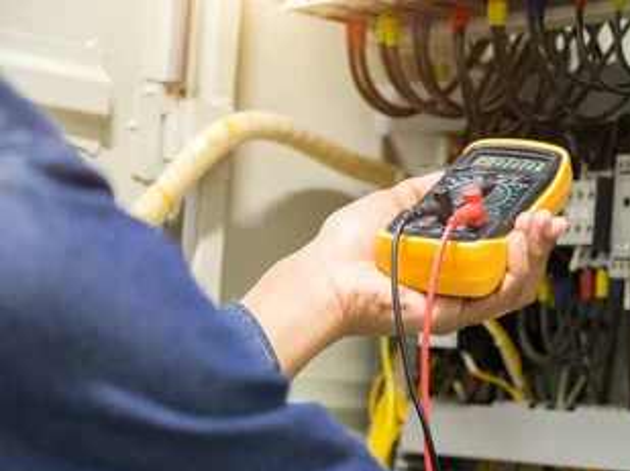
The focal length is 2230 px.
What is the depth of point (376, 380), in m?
2.34
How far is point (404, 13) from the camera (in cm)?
216.3
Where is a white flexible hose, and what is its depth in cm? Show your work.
Pixel: (239, 135)
Opposite edges: (129, 208), (398, 168)
Span in the image = sqrt((398 - 129)^2 + (208 - 168)^2) = 272 px
Physical span: about 26.0 cm
Depth = focal length * physical span / span in the image = 2230 * 26.0 / 272 = 213.2 cm
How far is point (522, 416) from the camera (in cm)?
217.7
